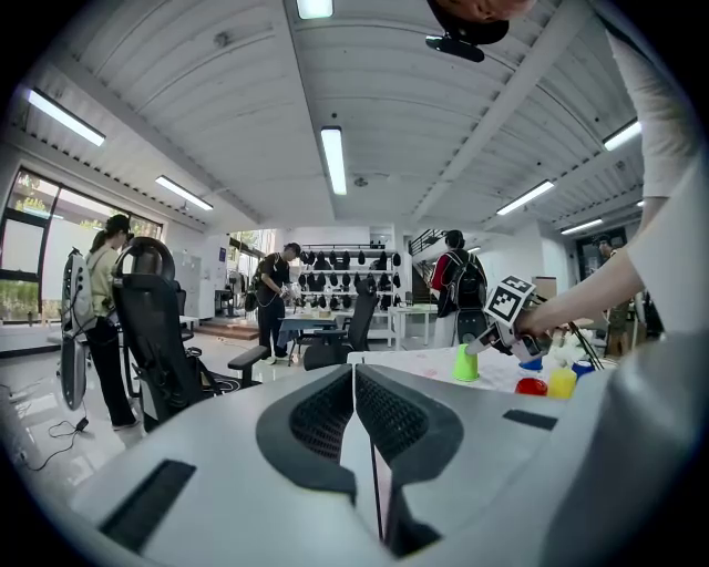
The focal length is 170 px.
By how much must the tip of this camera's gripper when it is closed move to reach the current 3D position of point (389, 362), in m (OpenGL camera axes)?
(0.105, -0.190, -0.372)

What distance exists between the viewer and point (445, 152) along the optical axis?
1.778 meters

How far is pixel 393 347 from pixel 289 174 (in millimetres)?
3498

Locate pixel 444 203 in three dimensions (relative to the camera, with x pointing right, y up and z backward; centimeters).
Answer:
(196.0, 172.3, -311.0)

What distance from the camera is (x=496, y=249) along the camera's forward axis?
3996mm

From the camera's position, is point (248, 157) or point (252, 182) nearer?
point (248, 157)

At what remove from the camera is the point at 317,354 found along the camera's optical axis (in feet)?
4.718

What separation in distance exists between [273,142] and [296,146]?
0.306 meters

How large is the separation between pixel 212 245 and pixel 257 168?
11.010 ft

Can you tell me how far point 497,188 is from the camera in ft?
7.493

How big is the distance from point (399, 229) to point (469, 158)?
2225 mm

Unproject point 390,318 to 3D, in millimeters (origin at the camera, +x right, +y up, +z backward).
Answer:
(698, -640, -3017)

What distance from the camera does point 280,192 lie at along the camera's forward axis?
2785 mm

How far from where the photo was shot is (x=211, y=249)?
13.078 feet

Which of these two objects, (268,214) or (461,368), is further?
(268,214)

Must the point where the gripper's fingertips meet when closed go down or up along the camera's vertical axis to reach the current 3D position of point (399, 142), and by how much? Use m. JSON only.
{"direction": "up", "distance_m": 1.869}

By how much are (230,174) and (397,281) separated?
348.5 centimetres

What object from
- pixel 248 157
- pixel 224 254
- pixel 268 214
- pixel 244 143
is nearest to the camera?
pixel 244 143

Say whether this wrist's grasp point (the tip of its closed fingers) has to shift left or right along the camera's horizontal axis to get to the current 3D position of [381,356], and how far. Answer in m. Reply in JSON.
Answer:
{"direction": "right", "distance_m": 0.090}

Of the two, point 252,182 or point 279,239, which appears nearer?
point 252,182

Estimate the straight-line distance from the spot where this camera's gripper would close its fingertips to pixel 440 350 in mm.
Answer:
585

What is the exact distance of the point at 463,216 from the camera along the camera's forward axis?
3607 mm

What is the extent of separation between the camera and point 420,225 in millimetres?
3815

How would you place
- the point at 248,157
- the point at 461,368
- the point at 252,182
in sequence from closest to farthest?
the point at 461,368, the point at 248,157, the point at 252,182

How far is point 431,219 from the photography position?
381.0 centimetres

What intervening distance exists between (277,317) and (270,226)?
8.602 ft

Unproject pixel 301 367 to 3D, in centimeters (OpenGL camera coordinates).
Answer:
(-68.4, -112.5, -207.4)
